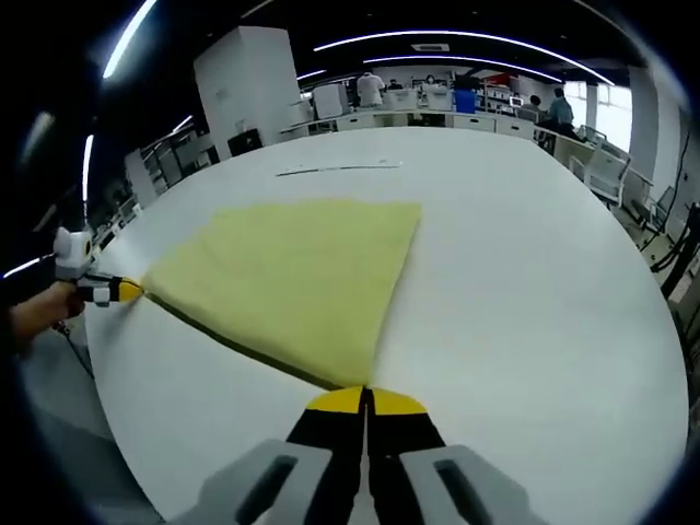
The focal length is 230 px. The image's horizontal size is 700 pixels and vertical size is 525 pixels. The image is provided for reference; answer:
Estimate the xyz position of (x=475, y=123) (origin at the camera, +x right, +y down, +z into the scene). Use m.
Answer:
(1.033, -1.403, 1.531)

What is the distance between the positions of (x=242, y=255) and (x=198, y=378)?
0.138 m

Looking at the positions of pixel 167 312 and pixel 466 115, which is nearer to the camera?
pixel 167 312

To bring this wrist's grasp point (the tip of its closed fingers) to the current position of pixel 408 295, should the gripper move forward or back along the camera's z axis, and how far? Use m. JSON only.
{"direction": "forward", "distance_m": 0.036}

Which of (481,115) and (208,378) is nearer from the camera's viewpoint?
(208,378)

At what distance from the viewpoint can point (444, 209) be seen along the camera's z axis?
0.249 meters

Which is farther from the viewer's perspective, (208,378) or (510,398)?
(208,378)

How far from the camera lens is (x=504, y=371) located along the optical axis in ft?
0.365

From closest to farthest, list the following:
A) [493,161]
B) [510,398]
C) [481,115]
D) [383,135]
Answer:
[510,398], [493,161], [383,135], [481,115]

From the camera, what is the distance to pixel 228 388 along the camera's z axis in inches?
5.11

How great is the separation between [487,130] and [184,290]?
2321mm

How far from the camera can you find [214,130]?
2.327 meters

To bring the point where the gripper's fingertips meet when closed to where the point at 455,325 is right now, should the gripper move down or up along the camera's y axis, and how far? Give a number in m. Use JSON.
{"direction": "up", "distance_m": 0.025}

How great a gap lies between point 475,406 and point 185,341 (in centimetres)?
23.4

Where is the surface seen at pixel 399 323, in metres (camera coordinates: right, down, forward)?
(0.026, 0.029, 0.150)

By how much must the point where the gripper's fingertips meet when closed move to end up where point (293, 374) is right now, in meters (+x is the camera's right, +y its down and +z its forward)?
(-0.054, 0.006, 0.006)

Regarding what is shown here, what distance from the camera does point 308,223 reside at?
24.8 cm

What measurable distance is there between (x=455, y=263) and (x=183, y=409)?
252mm

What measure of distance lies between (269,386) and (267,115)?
3.183m

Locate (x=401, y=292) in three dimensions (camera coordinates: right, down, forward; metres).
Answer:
(0.031, 0.010, 0.167)

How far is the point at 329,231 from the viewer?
227mm

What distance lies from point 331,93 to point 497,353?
264.8 centimetres

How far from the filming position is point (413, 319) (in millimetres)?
150

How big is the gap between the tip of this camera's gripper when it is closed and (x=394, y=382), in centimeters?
1.1

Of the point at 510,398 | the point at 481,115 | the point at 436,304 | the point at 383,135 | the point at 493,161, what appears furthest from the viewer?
the point at 481,115

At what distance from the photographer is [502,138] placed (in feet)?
1.929

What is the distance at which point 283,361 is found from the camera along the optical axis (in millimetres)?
138
